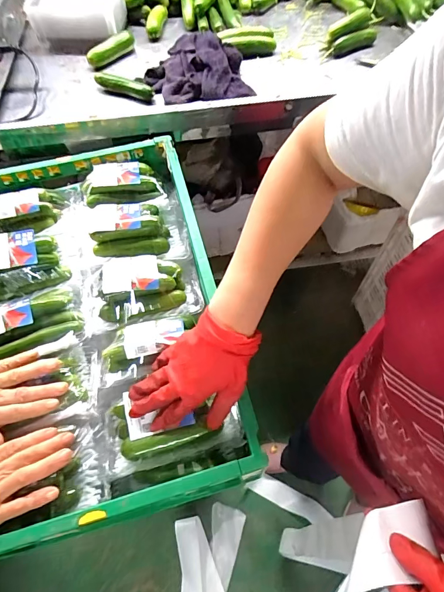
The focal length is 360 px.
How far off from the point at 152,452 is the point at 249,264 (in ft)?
0.85

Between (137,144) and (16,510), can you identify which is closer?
(16,510)

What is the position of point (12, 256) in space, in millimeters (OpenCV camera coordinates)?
(-326, -58, 573)

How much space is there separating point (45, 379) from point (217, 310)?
10.57 inches

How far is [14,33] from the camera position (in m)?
0.92

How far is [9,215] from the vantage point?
636 mm

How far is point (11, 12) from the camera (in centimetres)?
88.9

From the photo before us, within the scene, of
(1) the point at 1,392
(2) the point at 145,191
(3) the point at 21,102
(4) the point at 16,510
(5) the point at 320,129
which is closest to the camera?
(5) the point at 320,129

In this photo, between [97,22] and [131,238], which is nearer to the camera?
[131,238]

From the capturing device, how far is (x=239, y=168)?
106.9 centimetres

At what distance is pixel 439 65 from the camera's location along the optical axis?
22.1cm

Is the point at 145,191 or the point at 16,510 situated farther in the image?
the point at 145,191

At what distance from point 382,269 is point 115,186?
84.8 cm

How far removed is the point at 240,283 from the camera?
14.73 inches

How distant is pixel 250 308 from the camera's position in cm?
37.7

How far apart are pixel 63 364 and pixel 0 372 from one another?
0.252 ft

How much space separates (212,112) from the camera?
70.9 cm

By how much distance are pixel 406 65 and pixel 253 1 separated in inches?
34.47

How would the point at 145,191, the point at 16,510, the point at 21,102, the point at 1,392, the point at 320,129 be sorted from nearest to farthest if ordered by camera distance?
the point at 320,129, the point at 16,510, the point at 1,392, the point at 145,191, the point at 21,102

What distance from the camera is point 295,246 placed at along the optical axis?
0.40 metres

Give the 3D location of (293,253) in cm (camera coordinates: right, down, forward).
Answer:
(7.8, -4.4, 39.8)

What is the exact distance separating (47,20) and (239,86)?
0.48 meters

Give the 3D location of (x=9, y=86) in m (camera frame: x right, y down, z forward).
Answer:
(-0.457, -0.446, 0.812)
